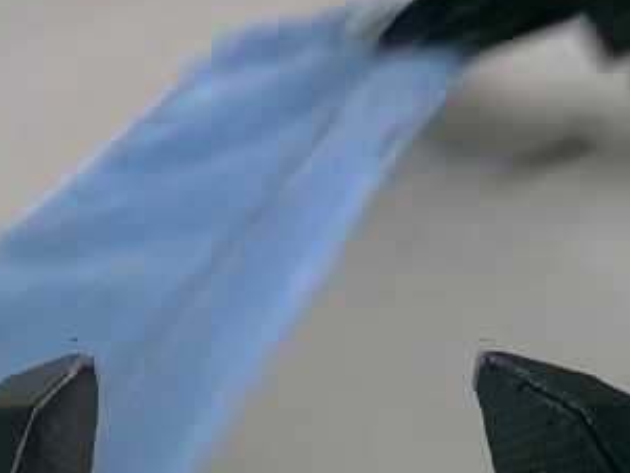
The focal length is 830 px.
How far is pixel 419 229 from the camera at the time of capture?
263 millimetres

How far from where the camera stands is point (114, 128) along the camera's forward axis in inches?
12.29

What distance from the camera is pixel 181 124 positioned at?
12.25 inches

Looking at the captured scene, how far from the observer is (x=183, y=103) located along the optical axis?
1.068ft

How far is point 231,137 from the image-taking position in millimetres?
303

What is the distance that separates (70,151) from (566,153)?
0.579ft

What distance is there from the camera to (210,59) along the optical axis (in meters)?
0.36

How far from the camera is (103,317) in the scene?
0.22m

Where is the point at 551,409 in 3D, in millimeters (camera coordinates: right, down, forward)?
(23, 17, 83)

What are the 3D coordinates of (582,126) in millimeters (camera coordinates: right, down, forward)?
(97, -40, 321)

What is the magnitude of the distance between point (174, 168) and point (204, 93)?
56 millimetres

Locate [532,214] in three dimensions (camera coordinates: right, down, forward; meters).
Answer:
(0.068, -0.006, 0.274)

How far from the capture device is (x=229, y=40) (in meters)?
0.38

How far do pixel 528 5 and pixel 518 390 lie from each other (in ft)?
0.69

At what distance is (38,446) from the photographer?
0.239 ft
